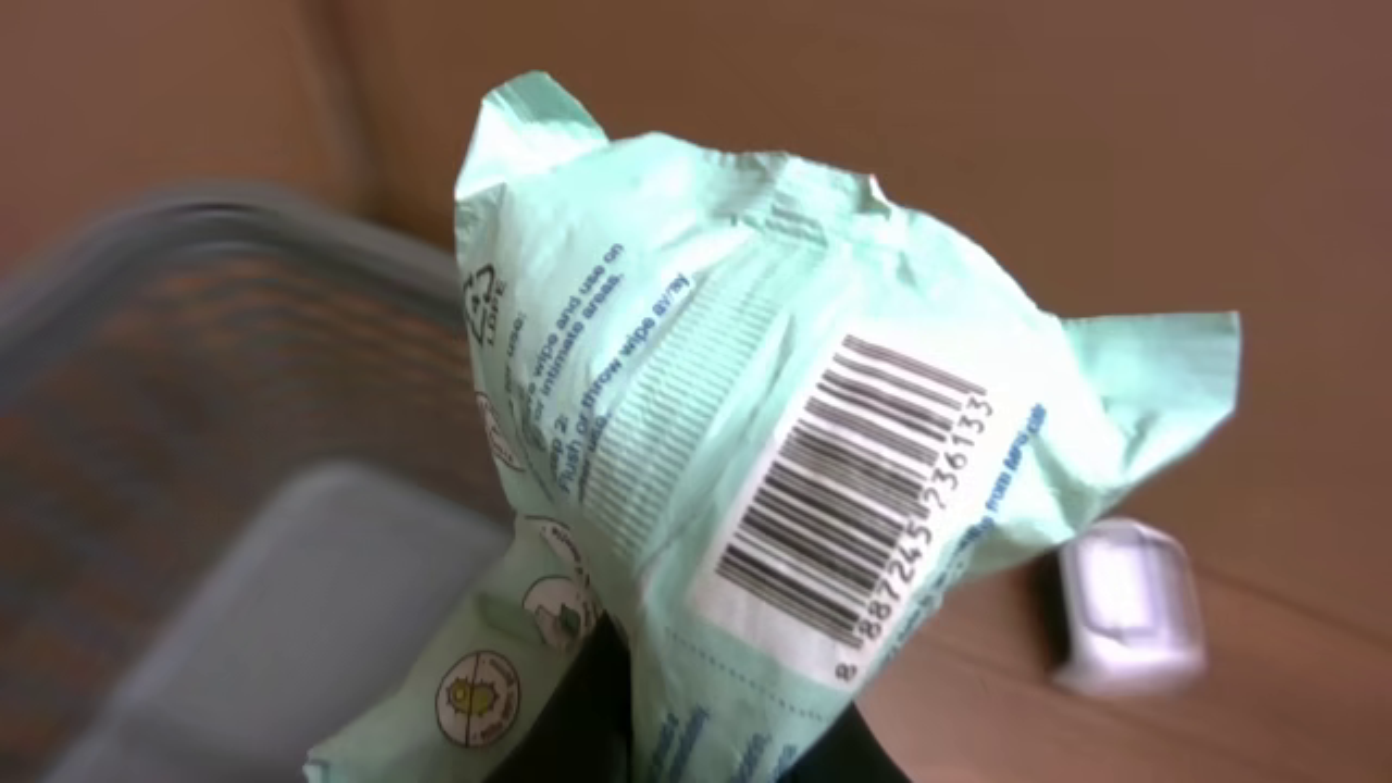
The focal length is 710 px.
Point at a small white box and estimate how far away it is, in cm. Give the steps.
Pixel: (1123, 564)
Edge pixels: (1129, 520), (1129, 692)
Apparent size = 692 - 520 = 172 px
Actual size ≈ 13.5 cm
Depth = focal length · actual size / apparent size = 710 · 13.5 / 172 = 55.7 cm
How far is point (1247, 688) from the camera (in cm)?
61.4
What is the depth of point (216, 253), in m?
0.422
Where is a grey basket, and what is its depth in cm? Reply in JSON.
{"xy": [233, 333], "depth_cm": 47.0}
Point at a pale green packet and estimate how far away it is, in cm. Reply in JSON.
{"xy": [810, 427], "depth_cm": 6.8}
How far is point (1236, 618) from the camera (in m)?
0.651
